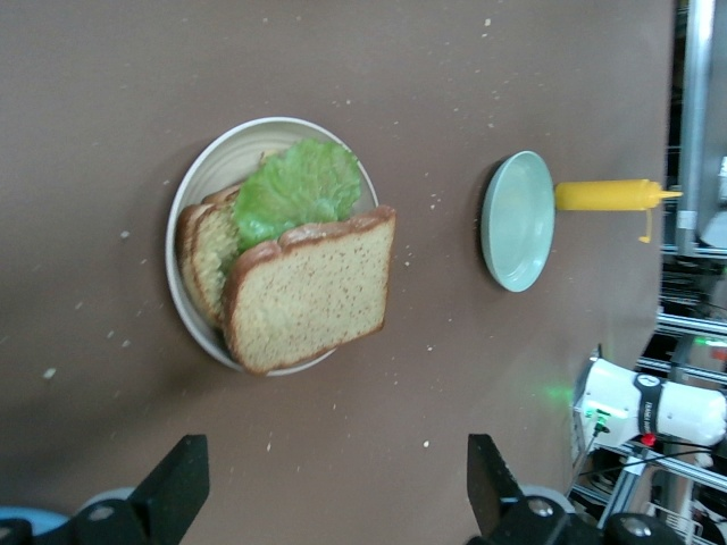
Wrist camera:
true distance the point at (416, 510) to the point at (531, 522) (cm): 51.8
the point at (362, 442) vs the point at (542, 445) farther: point at (542, 445)
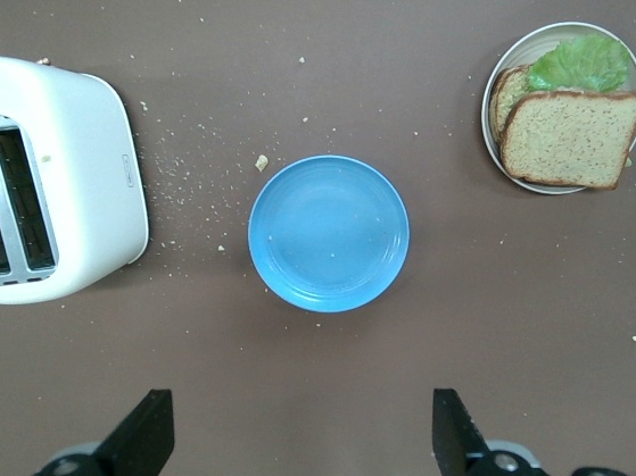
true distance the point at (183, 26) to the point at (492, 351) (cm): 57.3
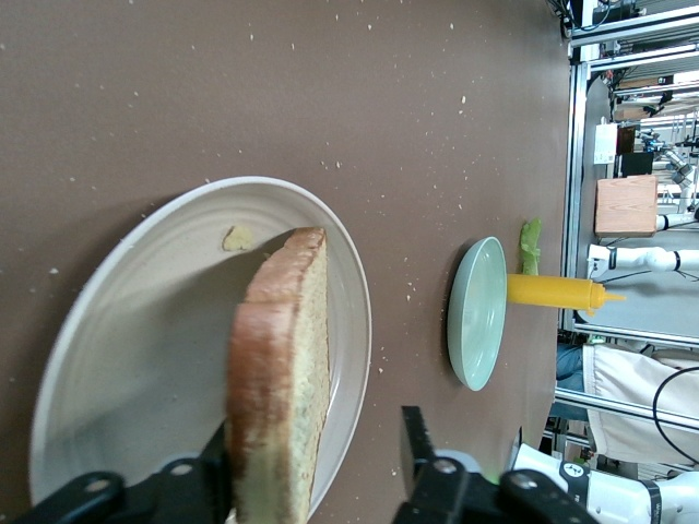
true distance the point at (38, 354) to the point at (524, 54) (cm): 81.8
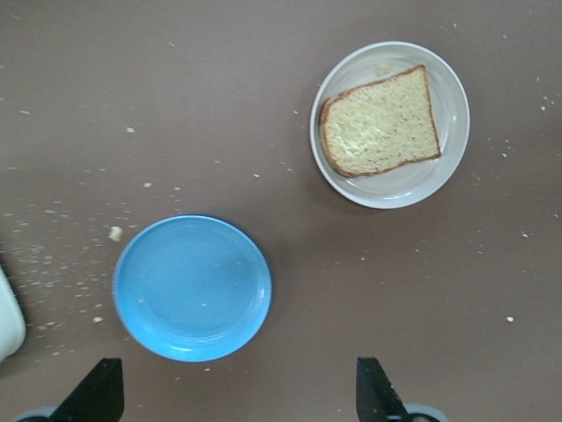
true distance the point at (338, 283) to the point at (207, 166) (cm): 23.4
